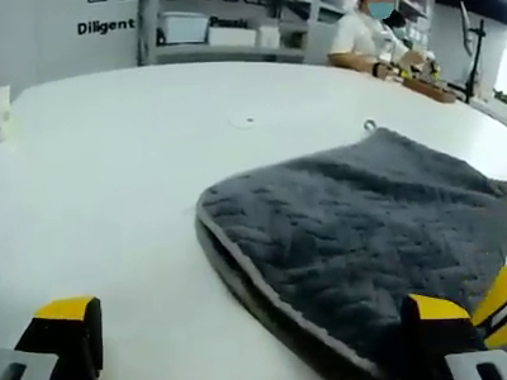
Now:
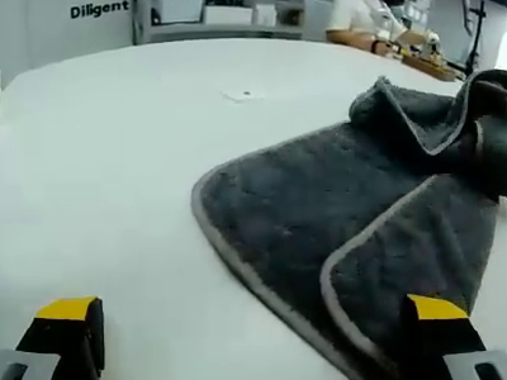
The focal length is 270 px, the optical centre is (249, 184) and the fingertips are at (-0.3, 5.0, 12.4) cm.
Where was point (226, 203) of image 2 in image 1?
[228, 215]
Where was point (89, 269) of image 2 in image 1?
[91, 280]
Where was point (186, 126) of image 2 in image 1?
[191, 147]
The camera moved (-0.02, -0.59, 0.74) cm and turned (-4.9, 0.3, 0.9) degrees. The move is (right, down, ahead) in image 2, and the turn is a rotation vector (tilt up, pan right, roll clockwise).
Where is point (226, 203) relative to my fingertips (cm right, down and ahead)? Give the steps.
In image 1: (228, 215)
Lens distortion: too large to triangulate
Depth by eye ~ 18.6 cm
Right of the camera = (x - centre x) * depth / focal length = (226 - 249) * 18.6 / 270 = -1.6 cm
Down from the camera = (y - centre y) * depth / focal length = (203 - 184) * 18.6 / 270 = 1.3 cm
From the fingertips = (right, down, depth) - fingertips = (-1.6, 1.3, 18.6) - (-0.3, 5.0, 12.4) = (-1.3, -3.7, 6.2) cm
Between the fingers? no
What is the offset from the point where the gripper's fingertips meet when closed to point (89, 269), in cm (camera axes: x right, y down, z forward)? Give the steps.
In image 1: (91, 280)
Lens distortion: too large to triangulate
Depth by eye ~ 13.8 cm
Right of the camera ~ -9.8 cm
Down from the camera ~ 5.2 cm
From the fingertips = (right, down, depth) - fingertips = (-9.8, 5.2, 13.8) - (-0.3, 5.0, 12.4) = (-9.5, 0.2, 1.4) cm
Between the fingers? no
